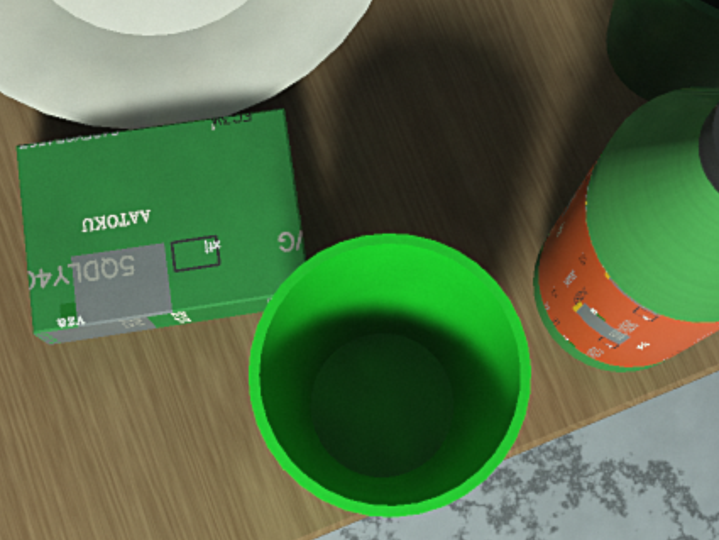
> Let me know how far beyond the spot at column 704, row 261 the spot at column 442, row 215 sits along the viewing direction. Use mm.
151
> How far back from the lens is the cup near column 389, row 374 in mm?
467
> The box near column 158, row 225 closer than 230 millimeters to the lens?
Nope
> Which of these is closer to the viewer: the spot at column 503, row 395 or the spot at column 307, row 9?
spot at column 503, row 395
> Estimate depth: the spot at column 598, row 239. Use mm.
360
> Give me the range from the camera to the spot at column 90, row 227. Use mm.
454
> What's the depth to the spot at column 148, row 56 in mm?
485
